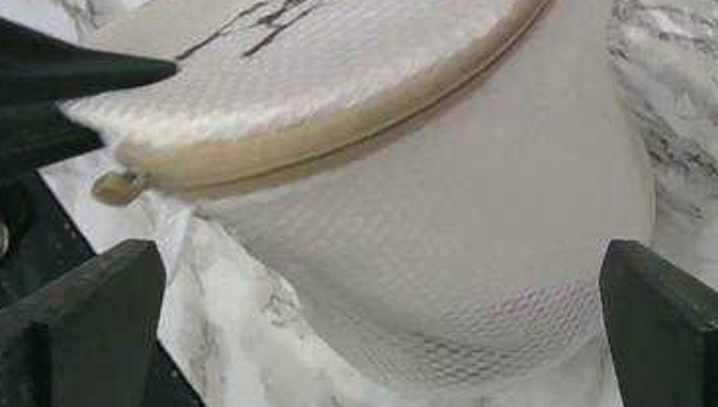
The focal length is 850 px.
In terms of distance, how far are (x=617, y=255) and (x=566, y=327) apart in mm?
149

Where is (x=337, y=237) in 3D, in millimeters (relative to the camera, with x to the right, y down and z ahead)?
(-5, 8, 214)

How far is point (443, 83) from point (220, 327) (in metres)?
0.305

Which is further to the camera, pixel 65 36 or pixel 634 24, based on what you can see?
pixel 65 36

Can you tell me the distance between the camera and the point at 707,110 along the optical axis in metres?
0.343

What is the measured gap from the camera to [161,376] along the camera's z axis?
0.483 metres

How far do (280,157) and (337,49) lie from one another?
0.106 feet

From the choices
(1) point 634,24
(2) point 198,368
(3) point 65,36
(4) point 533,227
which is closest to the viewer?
(4) point 533,227

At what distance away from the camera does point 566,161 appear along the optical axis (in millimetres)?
237

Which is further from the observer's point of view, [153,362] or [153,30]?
[153,362]

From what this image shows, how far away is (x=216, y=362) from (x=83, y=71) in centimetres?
26.9

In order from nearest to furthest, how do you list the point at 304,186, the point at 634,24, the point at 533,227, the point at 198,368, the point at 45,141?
the point at 304,186 → the point at 45,141 → the point at 533,227 → the point at 634,24 → the point at 198,368

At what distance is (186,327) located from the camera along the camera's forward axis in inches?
18.76

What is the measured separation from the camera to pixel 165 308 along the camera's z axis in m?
0.486

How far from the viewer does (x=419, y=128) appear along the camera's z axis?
0.640ft

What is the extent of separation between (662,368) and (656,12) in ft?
0.917

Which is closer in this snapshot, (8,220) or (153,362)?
(153,362)

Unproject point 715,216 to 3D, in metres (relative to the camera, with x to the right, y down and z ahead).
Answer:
(0.146, 0.005, 0.339)

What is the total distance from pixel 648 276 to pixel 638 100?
0.255 m

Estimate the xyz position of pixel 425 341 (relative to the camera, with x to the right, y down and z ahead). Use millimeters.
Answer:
(22, 44, 274)

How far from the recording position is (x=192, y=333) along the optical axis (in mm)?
474

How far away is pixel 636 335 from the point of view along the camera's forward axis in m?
0.127

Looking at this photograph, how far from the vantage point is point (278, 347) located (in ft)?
1.458
